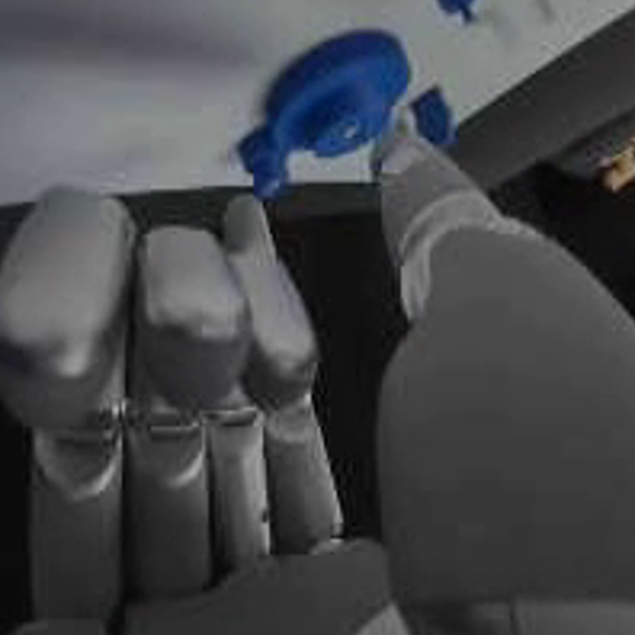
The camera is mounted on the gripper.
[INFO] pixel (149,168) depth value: 170 millimeters
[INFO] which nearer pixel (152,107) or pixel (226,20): pixel (226,20)
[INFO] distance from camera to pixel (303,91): 150 millimeters
